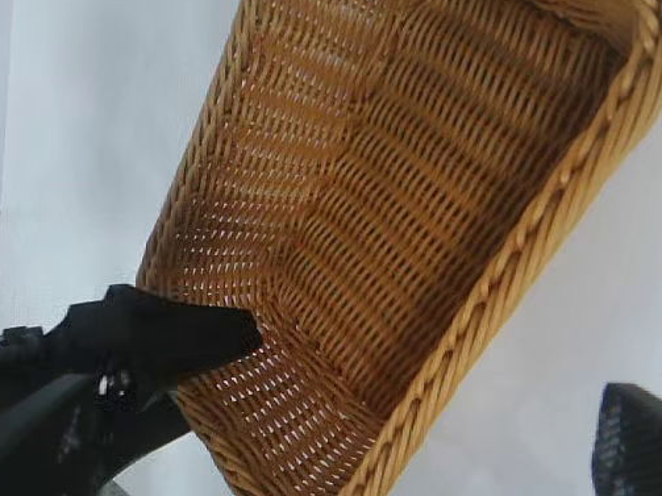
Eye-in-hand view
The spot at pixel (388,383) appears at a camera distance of 14.1 in.
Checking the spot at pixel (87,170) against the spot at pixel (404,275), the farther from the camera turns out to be the spot at pixel (87,170).
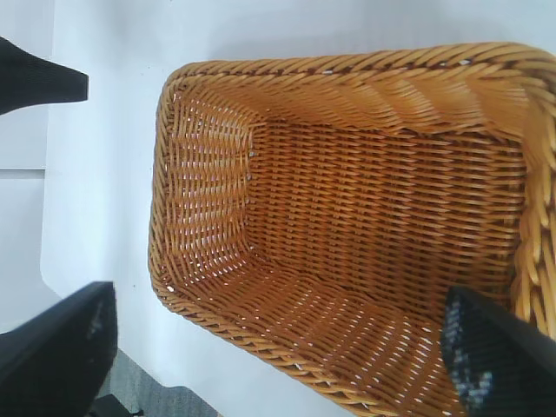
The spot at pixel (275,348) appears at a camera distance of 11.3 in.
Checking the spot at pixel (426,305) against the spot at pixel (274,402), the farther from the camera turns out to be the spot at pixel (274,402).
